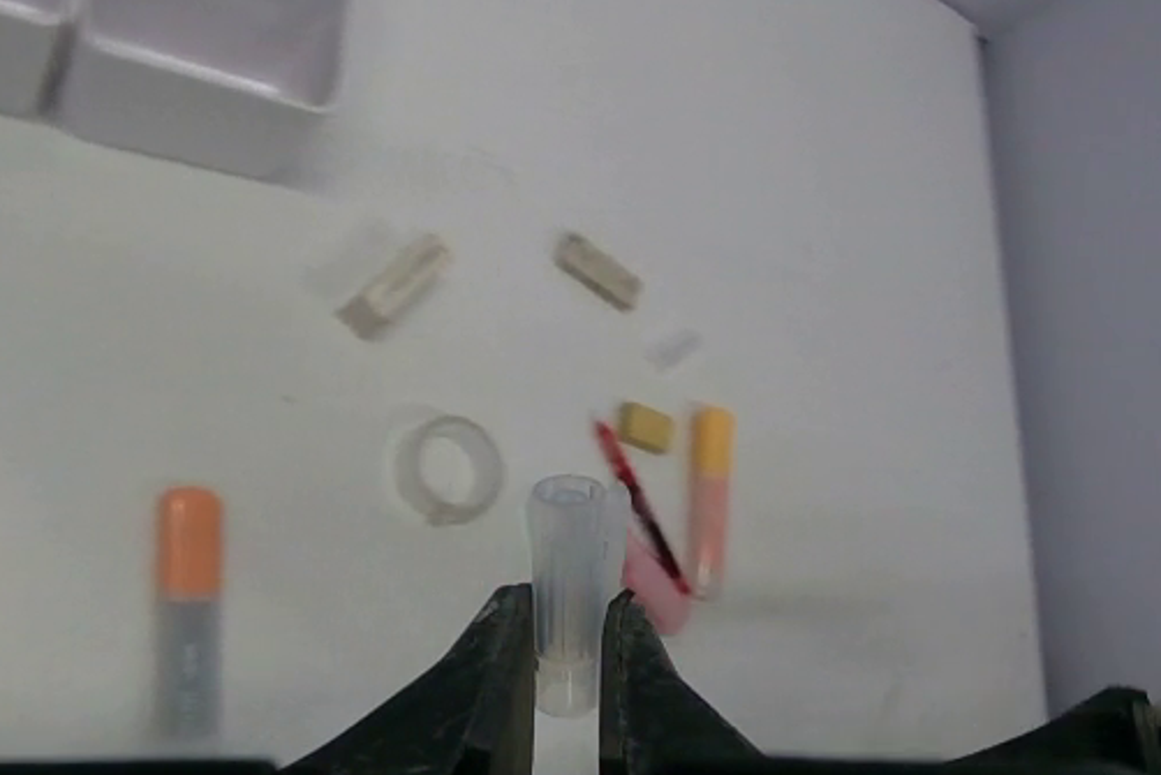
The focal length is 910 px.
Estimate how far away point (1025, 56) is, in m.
0.875
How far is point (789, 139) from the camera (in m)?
0.664
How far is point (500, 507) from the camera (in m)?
0.472
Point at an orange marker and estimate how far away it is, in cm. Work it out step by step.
Location: (188, 514)
Opposite edges: (189, 486), (189, 736)
Span in the image = 736 - 486 = 250 px
Physical span: about 10.1 cm
Distance from the camera = focal length * physical span / span in the image = 910 * 10.1 / 250 = 36.8 cm
